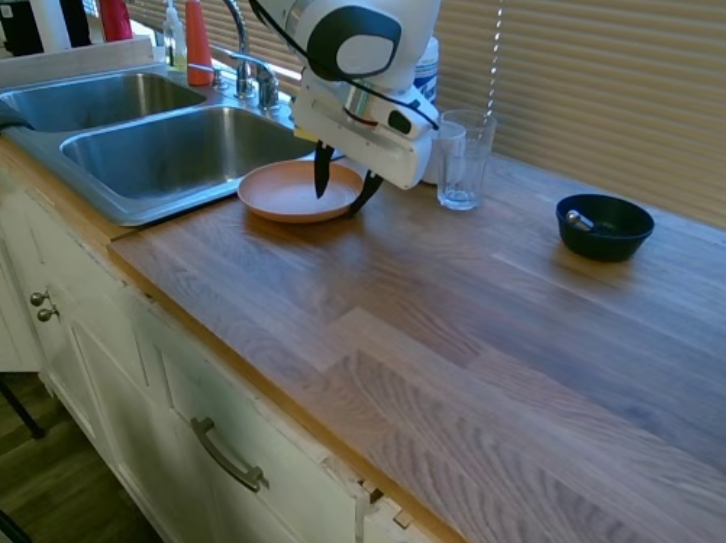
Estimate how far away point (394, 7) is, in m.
0.597
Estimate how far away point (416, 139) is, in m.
0.686
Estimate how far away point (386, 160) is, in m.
0.736
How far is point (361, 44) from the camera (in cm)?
58.1
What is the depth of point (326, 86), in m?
0.734
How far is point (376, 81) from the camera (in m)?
0.664
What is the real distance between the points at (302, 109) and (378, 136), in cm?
11.8
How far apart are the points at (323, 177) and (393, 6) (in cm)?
28.0
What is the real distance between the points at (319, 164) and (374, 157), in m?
0.099
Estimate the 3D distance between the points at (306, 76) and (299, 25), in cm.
17.6
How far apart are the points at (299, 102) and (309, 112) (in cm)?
1.9
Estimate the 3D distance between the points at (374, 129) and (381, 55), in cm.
13.1
